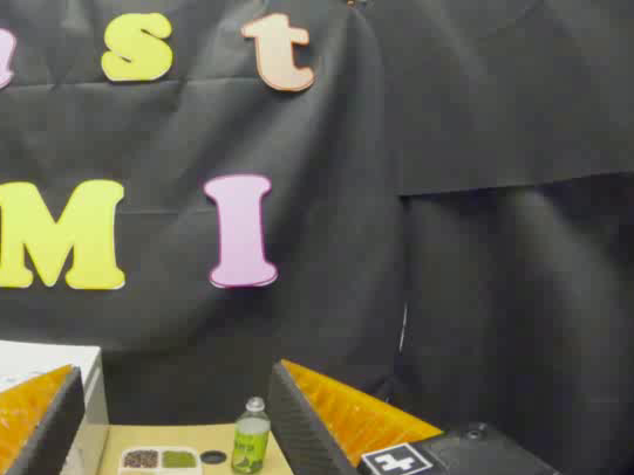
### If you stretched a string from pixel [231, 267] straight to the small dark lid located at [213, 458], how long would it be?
~49.7 cm

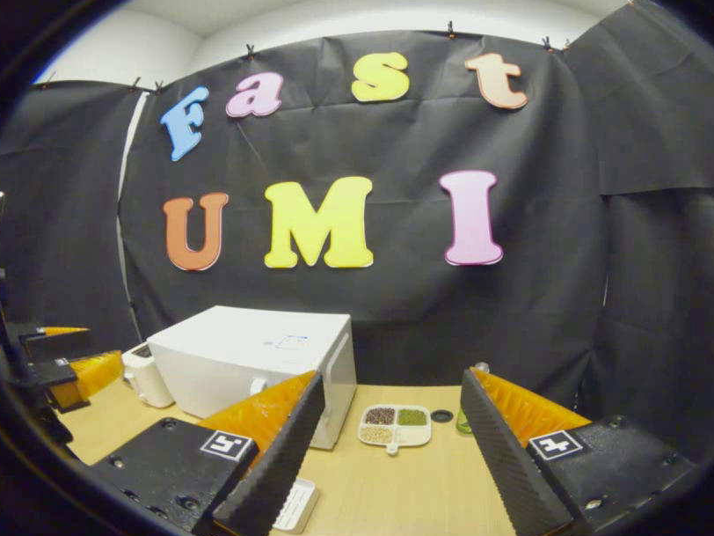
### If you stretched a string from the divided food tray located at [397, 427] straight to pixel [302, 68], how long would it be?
~124.2 cm

